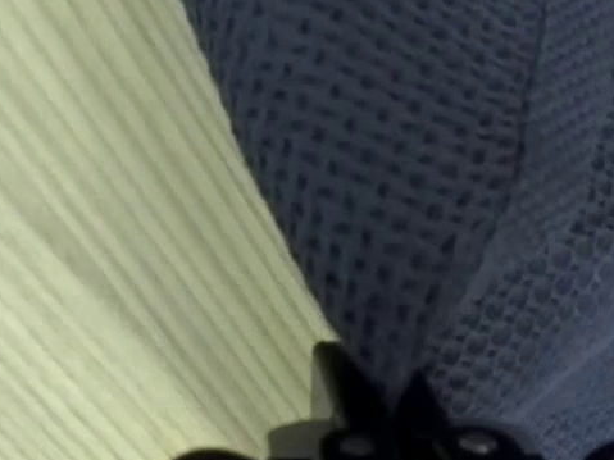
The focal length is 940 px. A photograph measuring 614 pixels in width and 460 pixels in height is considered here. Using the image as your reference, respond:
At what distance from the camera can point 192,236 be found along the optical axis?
0.243 metres

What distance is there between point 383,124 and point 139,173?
3.50 inches

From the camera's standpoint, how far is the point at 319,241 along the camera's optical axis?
159 millimetres

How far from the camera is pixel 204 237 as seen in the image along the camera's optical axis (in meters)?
0.244

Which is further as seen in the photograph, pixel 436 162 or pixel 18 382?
pixel 18 382

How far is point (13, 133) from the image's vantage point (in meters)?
0.223

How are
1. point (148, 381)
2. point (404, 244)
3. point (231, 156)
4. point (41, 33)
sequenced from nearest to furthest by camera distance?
point (404, 244) < point (41, 33) < point (231, 156) < point (148, 381)

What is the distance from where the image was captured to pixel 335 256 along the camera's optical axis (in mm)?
158

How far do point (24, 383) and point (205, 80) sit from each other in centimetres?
9.7

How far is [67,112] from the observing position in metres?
0.223

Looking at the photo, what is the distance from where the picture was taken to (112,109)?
0.226m

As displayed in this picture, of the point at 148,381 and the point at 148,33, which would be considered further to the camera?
the point at 148,381

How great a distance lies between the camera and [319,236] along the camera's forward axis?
15.9 centimetres

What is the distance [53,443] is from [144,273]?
60 millimetres

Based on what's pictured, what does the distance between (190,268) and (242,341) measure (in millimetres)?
27

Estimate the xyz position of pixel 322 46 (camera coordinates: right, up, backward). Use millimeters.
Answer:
(2, 31, -166)

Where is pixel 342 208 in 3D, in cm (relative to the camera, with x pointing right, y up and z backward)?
(0.6, 0.4, -15.9)
